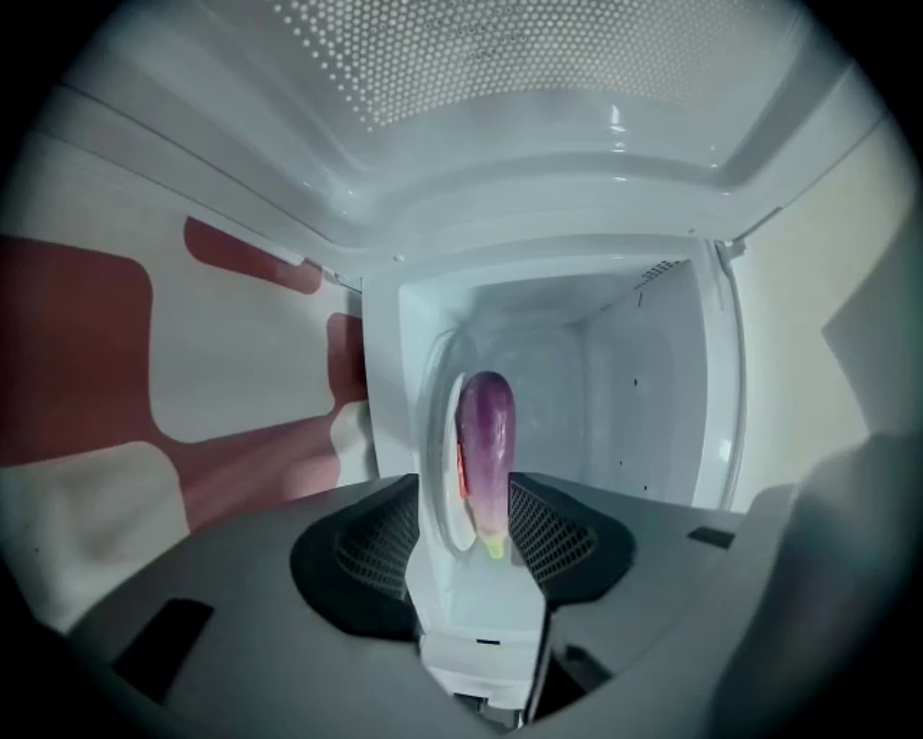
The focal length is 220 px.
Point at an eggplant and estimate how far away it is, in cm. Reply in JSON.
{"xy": [485, 414], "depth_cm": 14.9}
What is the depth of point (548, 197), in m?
0.07
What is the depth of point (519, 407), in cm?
35.7
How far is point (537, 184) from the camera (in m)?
0.07
